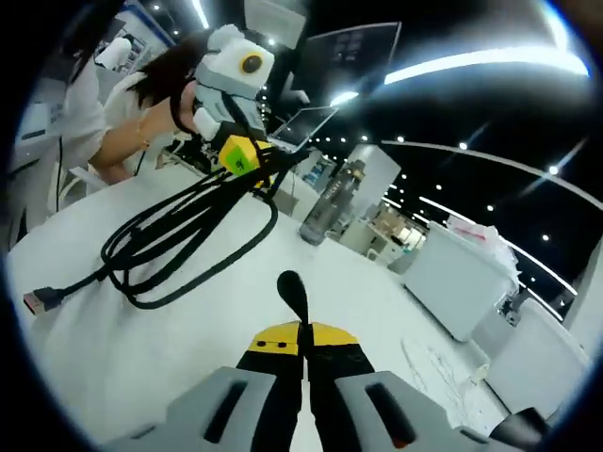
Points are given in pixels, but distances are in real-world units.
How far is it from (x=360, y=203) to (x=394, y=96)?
279.8 centimetres

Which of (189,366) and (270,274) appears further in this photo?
(270,274)

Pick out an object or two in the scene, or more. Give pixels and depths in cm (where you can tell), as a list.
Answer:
- coil [180,231]
- desktop [141,377]
- USB plug [42,301]
- Velcro strap [292,287]
- grey flask [330,213]: 48.6 cm

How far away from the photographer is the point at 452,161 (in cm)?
320.6

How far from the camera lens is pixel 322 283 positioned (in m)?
0.335

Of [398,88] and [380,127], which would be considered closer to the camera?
[398,88]

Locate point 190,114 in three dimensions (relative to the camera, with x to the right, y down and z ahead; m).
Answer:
(-0.145, -0.135, 0.178)

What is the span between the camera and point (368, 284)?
0.482 meters

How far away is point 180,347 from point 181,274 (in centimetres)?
8.0

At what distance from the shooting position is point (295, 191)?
2.149 m

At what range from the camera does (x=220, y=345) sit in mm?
121

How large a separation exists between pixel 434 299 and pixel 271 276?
23.43 inches

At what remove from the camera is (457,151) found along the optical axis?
8.117ft

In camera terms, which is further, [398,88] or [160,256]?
[398,88]

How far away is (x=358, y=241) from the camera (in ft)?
12.723

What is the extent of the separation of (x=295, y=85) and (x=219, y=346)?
3.769 ft

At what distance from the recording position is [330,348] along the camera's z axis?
0.076 m

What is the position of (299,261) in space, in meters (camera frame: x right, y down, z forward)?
(-0.024, 0.064, 0.365)
